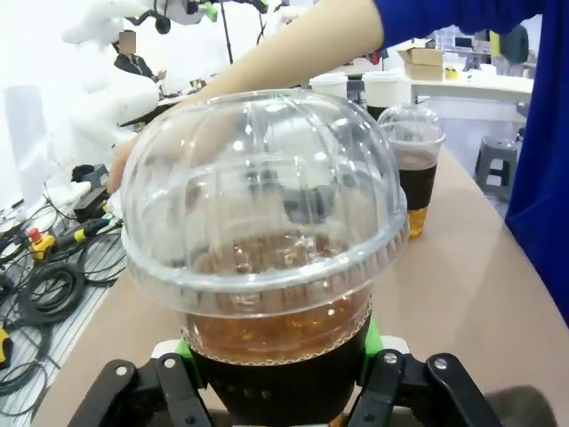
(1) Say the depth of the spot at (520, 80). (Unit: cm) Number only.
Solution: 169.2
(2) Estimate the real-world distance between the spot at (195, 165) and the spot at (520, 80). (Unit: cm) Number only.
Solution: 253.1
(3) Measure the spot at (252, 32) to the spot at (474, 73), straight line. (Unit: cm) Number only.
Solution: 177.9
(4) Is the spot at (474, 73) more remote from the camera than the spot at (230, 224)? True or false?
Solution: True
